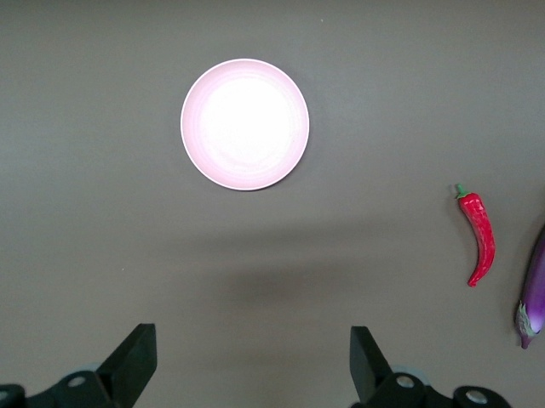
Since the red chili pepper won't move, the pale pink plate near column 244, row 114 must go to the right in the image to meet it.
The side of the image the pale pink plate near column 244, row 114 must move toward to reach the long purple eggplant is the right.
The answer for where the long purple eggplant is vertically in the image relative to the pale pink plate near column 244, row 114 is down.
Toward the pale pink plate near column 244, row 114, the red chili pepper must move in the image in this vertical direction: up.
